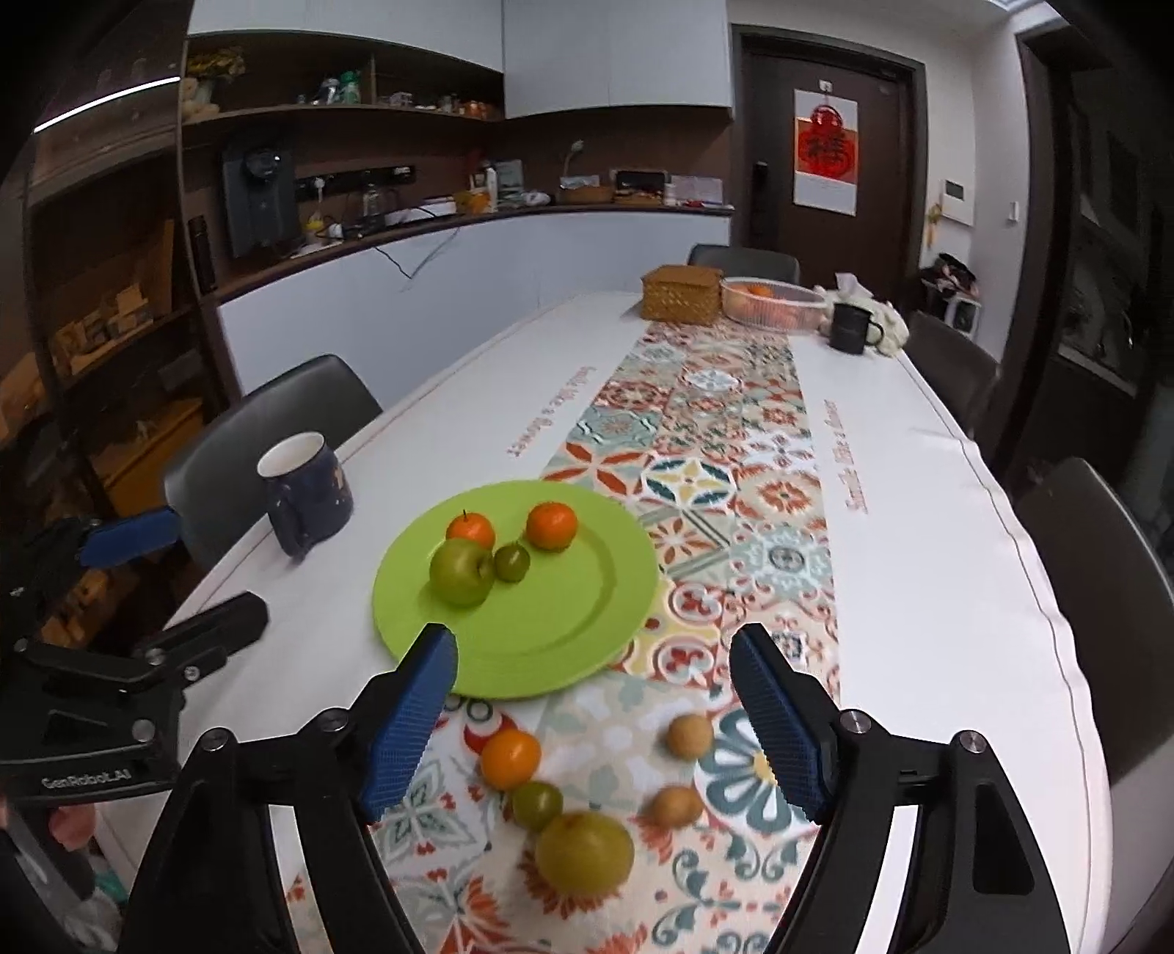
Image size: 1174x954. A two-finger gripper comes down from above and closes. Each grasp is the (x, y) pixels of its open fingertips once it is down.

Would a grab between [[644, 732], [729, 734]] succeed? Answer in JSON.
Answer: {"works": true}

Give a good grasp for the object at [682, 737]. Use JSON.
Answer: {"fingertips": [[649, 729], [725, 754]]}

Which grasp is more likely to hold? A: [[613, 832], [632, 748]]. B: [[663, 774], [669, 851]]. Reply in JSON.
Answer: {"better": "B", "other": "misses"}

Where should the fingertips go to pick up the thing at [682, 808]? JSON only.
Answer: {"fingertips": [[635, 792], [713, 830]]}

